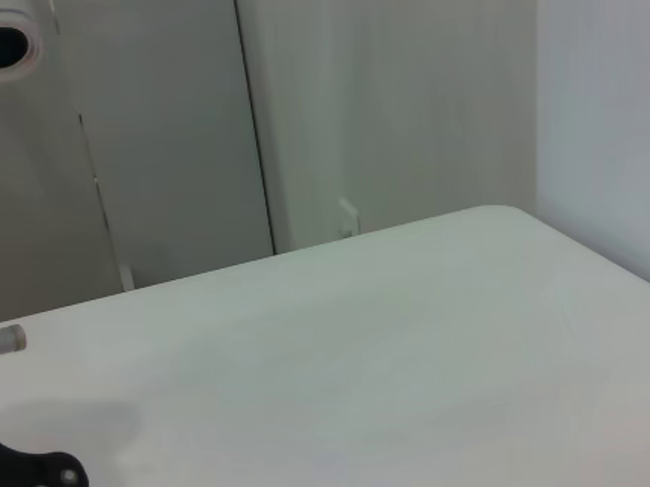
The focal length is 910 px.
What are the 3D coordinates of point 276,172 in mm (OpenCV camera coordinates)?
(-110, -162, 2091)

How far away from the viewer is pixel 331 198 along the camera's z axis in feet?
5.661

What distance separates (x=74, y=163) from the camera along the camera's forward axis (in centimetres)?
207.8

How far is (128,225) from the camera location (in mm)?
2164

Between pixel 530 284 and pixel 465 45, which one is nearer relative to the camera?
pixel 530 284

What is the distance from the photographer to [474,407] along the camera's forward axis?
52.3 centimetres

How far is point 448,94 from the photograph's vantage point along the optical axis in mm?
1148

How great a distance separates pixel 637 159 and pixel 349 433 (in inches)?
11.49

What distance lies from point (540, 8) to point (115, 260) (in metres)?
1.626

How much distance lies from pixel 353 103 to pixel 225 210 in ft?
2.619

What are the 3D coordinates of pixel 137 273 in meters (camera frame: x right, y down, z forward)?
(-0.453, 0.073, 2.209)

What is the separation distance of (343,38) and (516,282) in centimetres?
88.4

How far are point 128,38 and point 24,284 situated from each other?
0.611 m

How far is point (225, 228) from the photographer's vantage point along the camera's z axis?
223.3cm

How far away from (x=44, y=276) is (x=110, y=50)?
54.4 centimetres

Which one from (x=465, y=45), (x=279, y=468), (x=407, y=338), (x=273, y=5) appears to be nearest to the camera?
(x=279, y=468)

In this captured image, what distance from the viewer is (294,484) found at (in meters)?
0.475

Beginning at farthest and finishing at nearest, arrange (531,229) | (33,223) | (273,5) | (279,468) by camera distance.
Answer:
(33,223), (273,5), (531,229), (279,468)

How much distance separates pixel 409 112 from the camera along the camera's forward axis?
1.277 meters

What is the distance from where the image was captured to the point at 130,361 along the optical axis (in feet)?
1.985

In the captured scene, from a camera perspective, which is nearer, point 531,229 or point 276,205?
point 531,229

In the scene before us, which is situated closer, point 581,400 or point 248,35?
point 581,400

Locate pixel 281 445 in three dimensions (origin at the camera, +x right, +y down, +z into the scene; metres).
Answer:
(-0.024, 0.113, 0.506)
